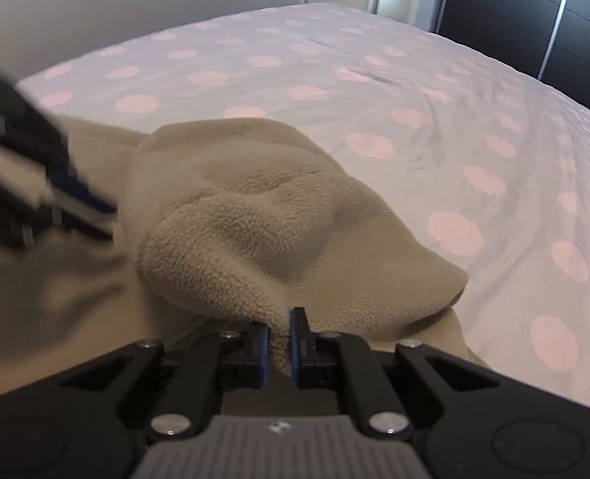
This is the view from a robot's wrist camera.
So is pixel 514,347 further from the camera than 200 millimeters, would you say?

Yes

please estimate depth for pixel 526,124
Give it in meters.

Approximately 0.682 meters.

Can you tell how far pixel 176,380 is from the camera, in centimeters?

It's about 7.2 centimeters away.

